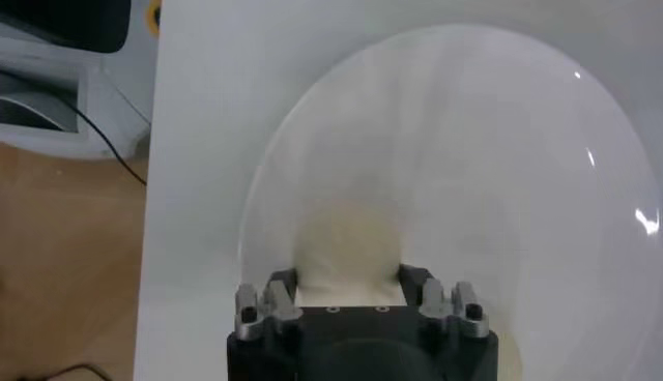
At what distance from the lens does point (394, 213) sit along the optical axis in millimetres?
248

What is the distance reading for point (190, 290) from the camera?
23.7 cm

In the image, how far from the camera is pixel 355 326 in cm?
15.0

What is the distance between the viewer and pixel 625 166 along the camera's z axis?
251 mm

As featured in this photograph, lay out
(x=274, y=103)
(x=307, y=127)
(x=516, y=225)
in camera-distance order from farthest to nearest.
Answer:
(x=516, y=225)
(x=274, y=103)
(x=307, y=127)

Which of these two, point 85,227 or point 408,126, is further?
point 85,227

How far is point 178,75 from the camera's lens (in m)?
0.232

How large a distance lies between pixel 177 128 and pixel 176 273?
10.0 cm

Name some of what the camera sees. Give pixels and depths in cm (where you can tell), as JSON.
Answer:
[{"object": "plate", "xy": [497, 144], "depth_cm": 25.5}, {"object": "baozi", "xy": [347, 250]}]

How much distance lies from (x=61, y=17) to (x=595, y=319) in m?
0.913

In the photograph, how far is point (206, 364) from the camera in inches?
9.44

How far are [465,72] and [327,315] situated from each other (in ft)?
0.611

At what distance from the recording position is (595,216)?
26.4 centimetres

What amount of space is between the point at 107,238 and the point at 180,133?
845 millimetres

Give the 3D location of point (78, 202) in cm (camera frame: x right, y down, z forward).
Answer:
(-67.2, 1.5, 88.6)

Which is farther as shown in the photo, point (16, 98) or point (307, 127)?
point (16, 98)

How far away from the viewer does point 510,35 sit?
0.231m

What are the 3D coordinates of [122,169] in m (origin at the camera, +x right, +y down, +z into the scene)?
(-0.556, -0.073, 0.891)
